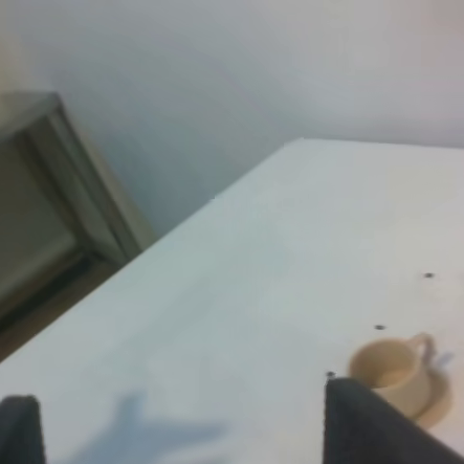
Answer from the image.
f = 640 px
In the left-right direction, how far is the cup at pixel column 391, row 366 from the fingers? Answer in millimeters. Right: 191 mm
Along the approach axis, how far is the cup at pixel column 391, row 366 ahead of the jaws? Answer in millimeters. 322 mm
